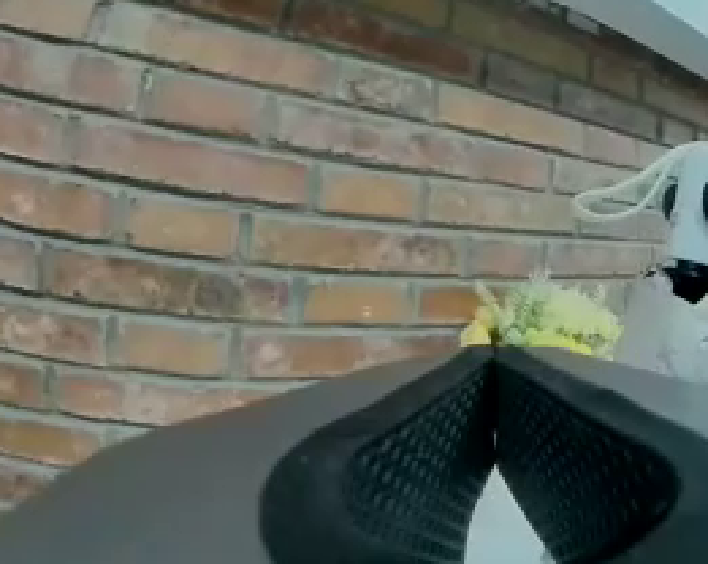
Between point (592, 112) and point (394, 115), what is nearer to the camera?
point (394, 115)

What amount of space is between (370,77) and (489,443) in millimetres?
394

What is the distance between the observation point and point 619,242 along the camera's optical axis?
0.540m

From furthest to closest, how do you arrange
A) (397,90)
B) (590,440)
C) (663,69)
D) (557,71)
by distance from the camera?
(663,69)
(557,71)
(397,90)
(590,440)

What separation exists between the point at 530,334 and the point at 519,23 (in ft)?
1.310

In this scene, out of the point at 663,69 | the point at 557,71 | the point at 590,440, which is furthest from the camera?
the point at 663,69

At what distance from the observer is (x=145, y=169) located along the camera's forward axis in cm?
38.2

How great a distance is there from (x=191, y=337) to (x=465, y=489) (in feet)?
1.199

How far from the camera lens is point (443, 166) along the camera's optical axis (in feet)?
1.471

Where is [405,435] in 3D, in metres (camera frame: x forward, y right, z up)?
(0.084, 0.009, -0.031)

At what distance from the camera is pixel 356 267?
0.449 metres

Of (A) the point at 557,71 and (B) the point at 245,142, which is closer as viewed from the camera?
(B) the point at 245,142

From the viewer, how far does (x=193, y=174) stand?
39.3cm

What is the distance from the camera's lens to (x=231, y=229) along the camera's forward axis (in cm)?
41.1

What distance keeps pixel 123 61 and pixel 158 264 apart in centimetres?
19.3

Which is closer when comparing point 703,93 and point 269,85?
point 269,85

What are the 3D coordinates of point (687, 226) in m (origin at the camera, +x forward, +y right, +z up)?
(0.156, 0.159, 0.017)

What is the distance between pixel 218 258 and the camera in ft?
1.360

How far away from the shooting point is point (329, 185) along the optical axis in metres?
0.424

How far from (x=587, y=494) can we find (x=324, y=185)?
0.381 metres

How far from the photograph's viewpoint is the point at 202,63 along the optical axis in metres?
0.369

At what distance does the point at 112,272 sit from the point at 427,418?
39.1 cm

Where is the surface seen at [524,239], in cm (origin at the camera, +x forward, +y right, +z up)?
(49.4, 21.4, 4.7)
